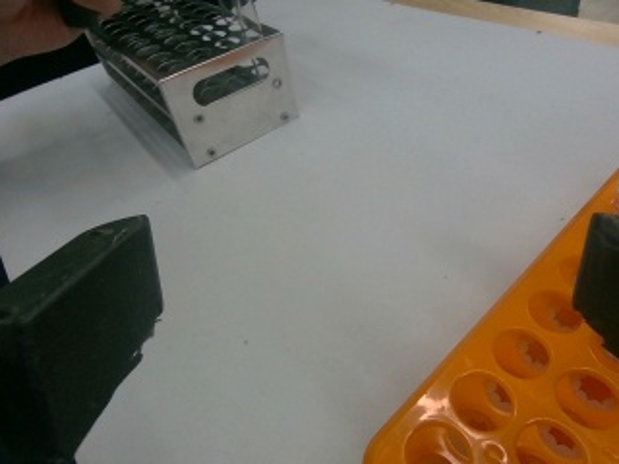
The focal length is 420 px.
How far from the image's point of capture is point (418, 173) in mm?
288

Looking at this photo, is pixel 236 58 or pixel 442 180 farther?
pixel 236 58

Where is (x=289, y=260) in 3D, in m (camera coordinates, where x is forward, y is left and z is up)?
(0.253, 0.012, -0.017)

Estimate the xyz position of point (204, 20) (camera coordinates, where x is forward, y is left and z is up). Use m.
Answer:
(0.368, 0.090, 0.183)

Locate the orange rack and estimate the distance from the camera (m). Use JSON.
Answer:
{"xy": [509, 387], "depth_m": 0.130}

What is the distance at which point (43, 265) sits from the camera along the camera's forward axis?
0.229ft

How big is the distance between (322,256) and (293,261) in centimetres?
1.8

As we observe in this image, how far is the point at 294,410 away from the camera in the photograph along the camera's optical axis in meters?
0.188

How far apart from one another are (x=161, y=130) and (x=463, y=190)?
273mm

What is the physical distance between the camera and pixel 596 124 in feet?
0.952

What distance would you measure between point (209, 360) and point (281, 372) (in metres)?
0.039

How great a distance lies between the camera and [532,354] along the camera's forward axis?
5.49 inches

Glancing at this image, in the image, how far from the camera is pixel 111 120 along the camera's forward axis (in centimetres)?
42.6

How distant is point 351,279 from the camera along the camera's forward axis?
234 mm

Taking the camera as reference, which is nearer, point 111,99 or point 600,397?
point 600,397

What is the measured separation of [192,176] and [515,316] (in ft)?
0.853

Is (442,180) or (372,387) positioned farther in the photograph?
(442,180)

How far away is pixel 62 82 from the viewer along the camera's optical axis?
1.705 ft
